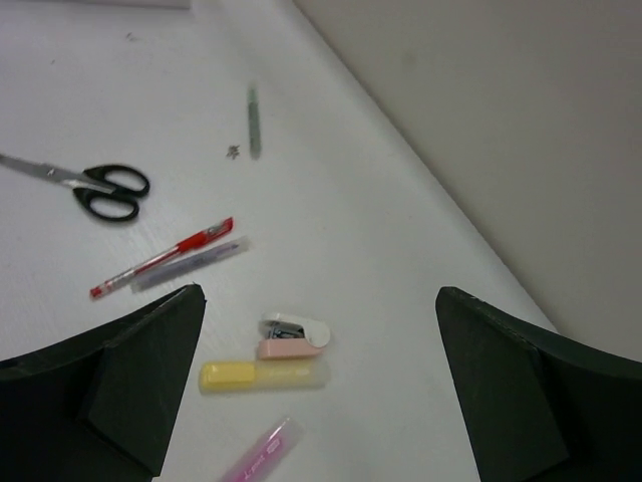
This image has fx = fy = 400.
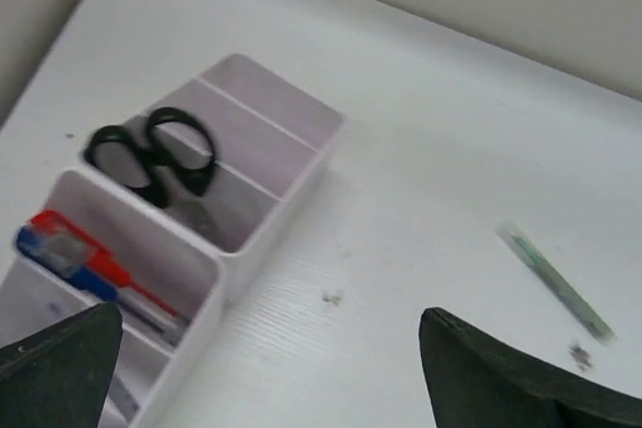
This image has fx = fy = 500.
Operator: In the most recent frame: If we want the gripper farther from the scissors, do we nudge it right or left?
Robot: right
